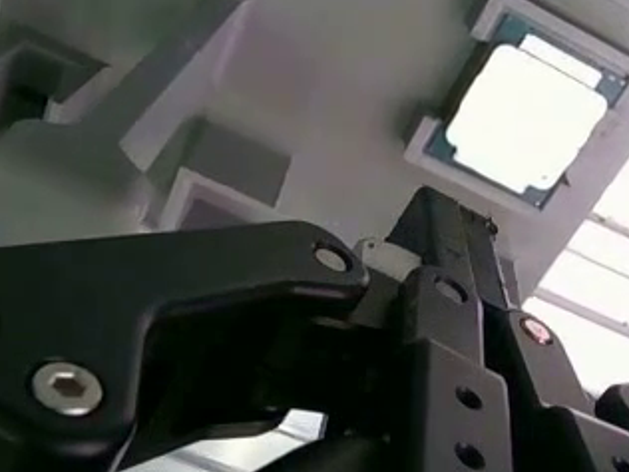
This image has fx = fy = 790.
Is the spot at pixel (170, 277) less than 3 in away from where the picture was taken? no
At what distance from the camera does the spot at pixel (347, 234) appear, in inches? 12.0 in
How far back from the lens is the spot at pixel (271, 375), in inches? 4.4 in
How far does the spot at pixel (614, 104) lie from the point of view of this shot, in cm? 25.4 cm
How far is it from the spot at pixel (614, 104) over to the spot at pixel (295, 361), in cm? 18.4 cm
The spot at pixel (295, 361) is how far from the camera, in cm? 11.2 cm
